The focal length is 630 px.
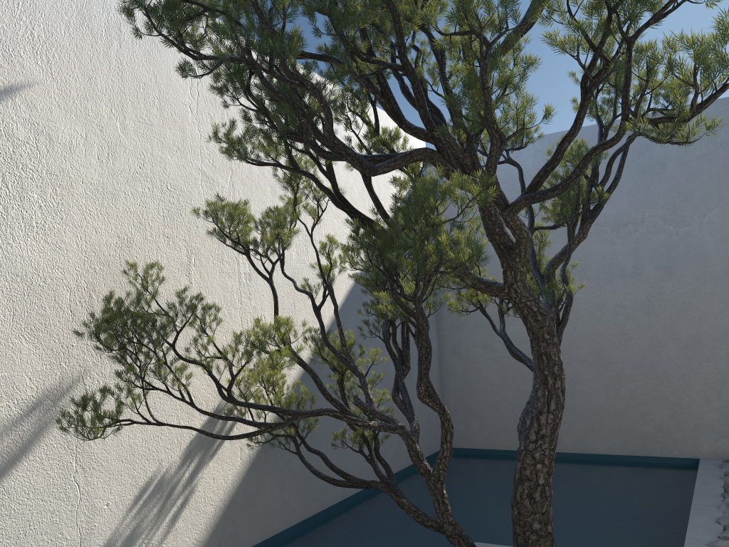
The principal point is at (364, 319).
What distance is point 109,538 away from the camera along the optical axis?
2766mm

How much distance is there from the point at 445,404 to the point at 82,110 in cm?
416

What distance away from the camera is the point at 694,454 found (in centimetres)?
494

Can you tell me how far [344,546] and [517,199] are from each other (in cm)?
237

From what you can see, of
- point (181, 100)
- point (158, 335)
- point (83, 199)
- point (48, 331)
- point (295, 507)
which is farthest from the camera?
point (295, 507)

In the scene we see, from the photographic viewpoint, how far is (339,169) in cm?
463

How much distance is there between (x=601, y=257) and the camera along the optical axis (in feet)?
17.2

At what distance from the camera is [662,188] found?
5.00 metres

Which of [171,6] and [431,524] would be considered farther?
[431,524]

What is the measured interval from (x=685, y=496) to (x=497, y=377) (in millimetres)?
1939

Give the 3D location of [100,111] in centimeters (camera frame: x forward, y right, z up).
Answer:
(286, -120, 94)

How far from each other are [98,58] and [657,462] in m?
4.81

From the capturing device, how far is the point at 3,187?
8.04 feet

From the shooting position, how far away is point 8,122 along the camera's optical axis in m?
2.49

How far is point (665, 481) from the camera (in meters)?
4.52

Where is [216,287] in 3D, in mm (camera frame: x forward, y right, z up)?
(3443, -808, 174)

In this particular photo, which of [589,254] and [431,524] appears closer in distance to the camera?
[431,524]

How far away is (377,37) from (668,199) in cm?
314

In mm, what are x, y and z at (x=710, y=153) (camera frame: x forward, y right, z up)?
(4835, 2654, 1272)

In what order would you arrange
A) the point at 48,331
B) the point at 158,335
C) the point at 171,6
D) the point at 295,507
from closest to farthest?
the point at 171,6, the point at 158,335, the point at 48,331, the point at 295,507

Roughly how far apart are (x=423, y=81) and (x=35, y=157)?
1664 millimetres

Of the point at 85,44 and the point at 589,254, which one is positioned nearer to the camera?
the point at 85,44

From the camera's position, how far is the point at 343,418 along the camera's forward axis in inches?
107
